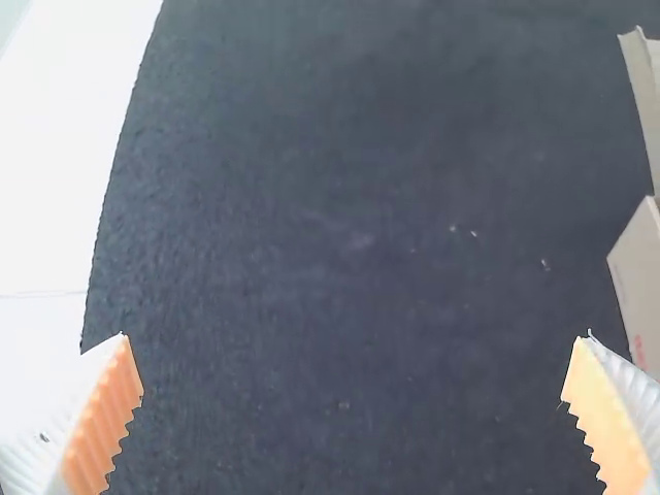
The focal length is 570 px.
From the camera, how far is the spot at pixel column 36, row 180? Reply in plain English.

47.1 centimetres or so.

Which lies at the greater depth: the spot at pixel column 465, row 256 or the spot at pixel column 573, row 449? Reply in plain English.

the spot at pixel column 465, row 256

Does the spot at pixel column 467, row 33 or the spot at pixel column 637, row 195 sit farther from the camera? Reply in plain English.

That's the spot at pixel column 467, row 33.

